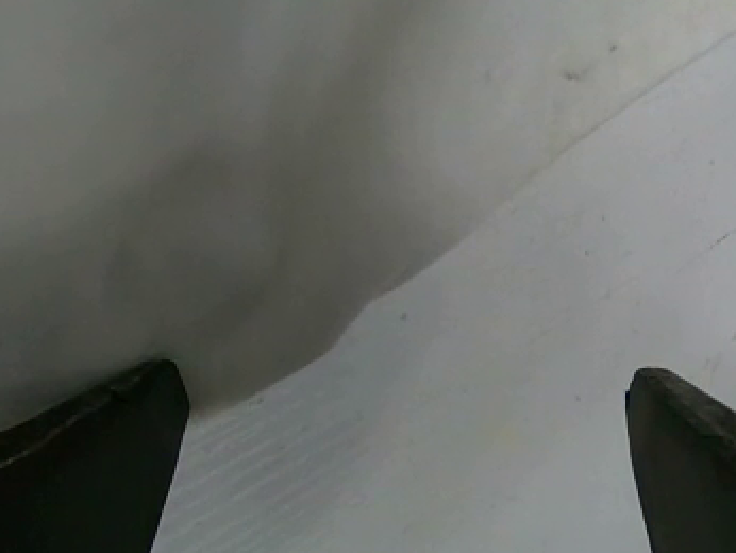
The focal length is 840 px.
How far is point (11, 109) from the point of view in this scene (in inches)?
4.74

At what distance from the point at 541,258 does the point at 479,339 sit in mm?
26

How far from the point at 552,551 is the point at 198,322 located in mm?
173

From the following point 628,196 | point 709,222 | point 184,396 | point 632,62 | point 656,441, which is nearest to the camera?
point 656,441

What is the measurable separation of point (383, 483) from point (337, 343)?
0.154 feet

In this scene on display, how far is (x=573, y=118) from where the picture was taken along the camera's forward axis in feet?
0.649

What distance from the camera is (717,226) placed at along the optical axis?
0.871ft

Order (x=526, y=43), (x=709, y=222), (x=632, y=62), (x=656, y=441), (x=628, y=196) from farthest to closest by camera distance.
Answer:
1. (x=709, y=222)
2. (x=628, y=196)
3. (x=632, y=62)
4. (x=526, y=43)
5. (x=656, y=441)

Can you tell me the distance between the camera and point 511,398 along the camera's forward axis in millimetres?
226

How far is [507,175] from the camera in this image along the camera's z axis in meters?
0.191

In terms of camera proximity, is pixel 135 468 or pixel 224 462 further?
pixel 224 462

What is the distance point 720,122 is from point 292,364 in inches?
6.06

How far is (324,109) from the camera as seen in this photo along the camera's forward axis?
153 millimetres

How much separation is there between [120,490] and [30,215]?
1.70 inches

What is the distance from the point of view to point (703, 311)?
28.1 centimetres

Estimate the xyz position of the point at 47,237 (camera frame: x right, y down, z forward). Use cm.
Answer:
(-4.8, -0.6, 13.0)

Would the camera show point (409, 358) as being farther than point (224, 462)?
Yes

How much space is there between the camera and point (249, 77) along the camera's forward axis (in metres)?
0.141

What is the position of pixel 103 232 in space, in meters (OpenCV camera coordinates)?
(-0.042, -0.007, 0.135)

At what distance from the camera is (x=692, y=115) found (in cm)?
23.2

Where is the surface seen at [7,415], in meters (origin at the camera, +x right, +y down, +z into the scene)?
(-0.057, 0.022, 0.136)

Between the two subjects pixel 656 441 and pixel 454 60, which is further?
pixel 454 60
